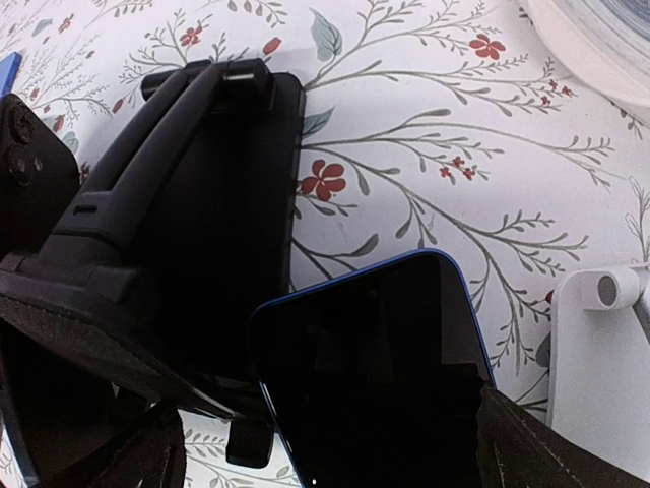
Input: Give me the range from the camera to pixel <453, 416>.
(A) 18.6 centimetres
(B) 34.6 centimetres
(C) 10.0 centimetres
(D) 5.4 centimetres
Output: C
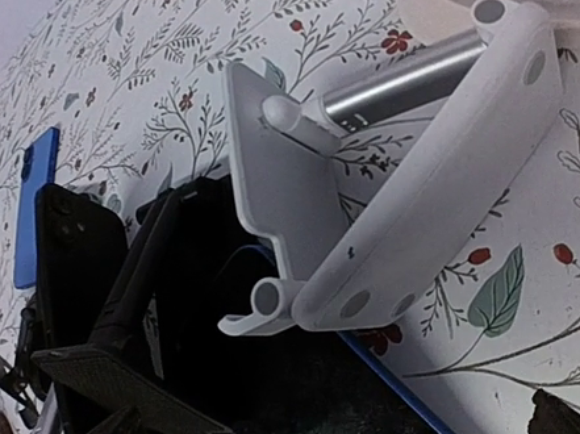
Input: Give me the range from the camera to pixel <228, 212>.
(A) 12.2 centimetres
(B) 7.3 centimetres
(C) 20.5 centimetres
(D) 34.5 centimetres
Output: C
